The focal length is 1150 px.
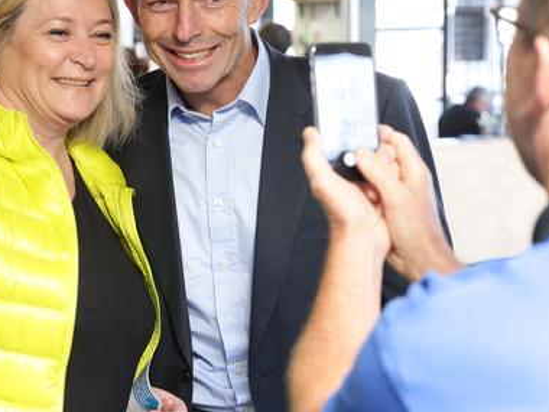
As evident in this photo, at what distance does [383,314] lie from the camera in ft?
3.16

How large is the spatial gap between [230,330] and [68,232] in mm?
346

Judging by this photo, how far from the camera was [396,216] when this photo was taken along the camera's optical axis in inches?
47.4

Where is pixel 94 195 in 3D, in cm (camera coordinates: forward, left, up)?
(207, 32, 2)

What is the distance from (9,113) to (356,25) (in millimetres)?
5997

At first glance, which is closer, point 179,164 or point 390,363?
point 390,363

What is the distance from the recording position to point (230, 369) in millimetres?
2019

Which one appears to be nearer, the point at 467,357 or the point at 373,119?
the point at 467,357

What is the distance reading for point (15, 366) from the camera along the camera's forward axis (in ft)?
5.81

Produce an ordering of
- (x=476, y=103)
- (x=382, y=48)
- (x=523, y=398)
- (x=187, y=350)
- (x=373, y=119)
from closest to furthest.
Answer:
(x=523, y=398), (x=373, y=119), (x=187, y=350), (x=382, y=48), (x=476, y=103)

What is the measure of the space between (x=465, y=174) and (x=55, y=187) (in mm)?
2102

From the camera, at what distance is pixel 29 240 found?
5.92 feet

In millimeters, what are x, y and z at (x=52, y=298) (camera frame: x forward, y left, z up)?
(1790, 341, -142)

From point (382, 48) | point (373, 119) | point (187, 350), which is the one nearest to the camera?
point (373, 119)

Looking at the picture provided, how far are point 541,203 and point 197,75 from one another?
205 cm

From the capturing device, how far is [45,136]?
2.04 m

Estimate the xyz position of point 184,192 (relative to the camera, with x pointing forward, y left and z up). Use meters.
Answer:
(2.10, 0.16, 0.02)

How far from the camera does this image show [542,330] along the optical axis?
90cm

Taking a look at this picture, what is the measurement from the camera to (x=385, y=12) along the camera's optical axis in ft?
25.9

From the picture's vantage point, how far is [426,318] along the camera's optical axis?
920mm

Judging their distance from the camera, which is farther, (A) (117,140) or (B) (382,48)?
(B) (382,48)

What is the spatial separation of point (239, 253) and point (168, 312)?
0.16 meters

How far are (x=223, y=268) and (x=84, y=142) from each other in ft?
1.16
